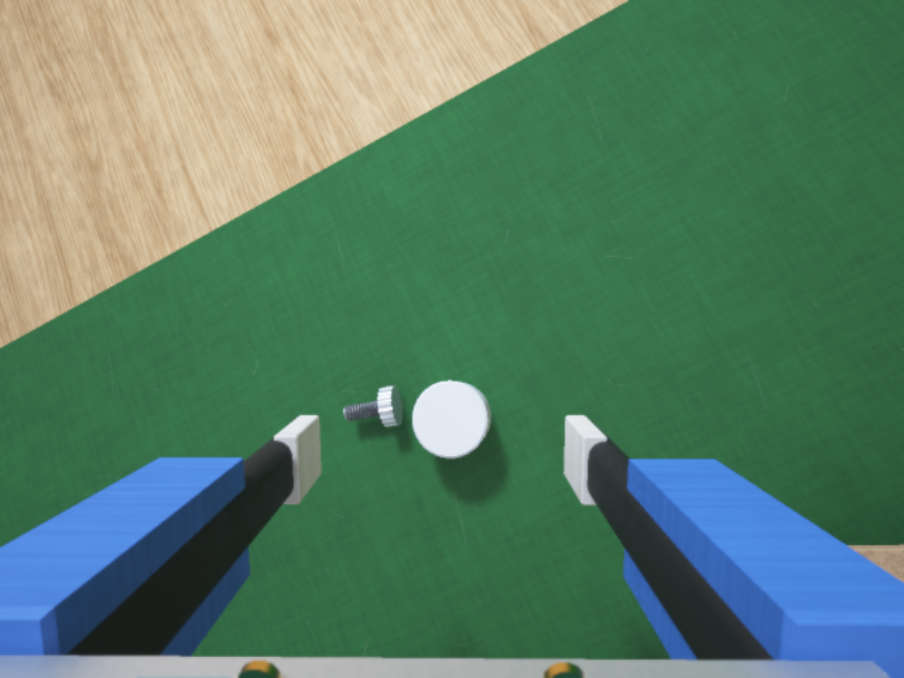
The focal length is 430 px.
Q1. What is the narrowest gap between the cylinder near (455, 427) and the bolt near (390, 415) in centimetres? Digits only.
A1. 1.2

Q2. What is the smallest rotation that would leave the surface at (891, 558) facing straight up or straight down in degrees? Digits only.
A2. 42

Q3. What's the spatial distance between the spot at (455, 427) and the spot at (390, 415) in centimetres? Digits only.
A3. 4.0

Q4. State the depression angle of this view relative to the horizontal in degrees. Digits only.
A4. 79

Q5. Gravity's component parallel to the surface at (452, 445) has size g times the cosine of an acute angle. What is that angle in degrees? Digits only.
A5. 90

